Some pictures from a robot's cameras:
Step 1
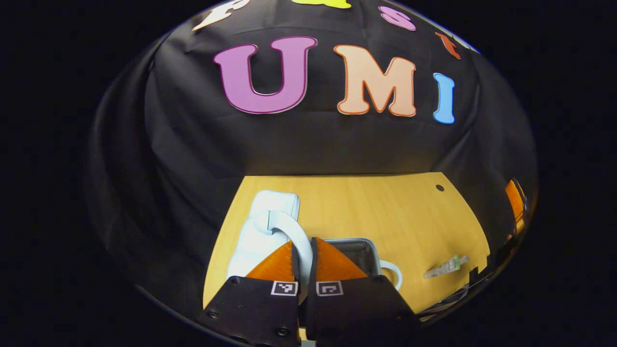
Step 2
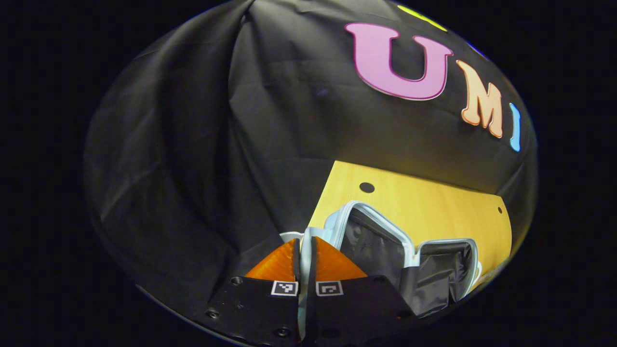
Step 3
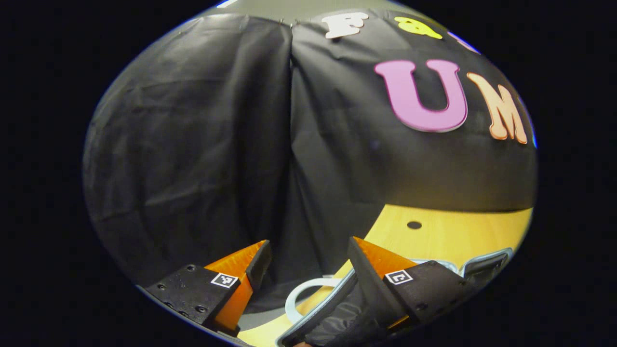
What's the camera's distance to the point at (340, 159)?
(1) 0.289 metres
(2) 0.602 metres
2

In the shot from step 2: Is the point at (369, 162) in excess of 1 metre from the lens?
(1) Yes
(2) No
2

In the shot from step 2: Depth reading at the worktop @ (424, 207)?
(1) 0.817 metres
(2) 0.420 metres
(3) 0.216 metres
2

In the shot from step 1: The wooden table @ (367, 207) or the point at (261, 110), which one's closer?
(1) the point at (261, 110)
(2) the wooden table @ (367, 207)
1

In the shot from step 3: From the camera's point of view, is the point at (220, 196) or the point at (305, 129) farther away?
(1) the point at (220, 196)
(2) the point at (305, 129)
2

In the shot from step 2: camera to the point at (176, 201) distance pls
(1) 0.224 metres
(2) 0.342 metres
2

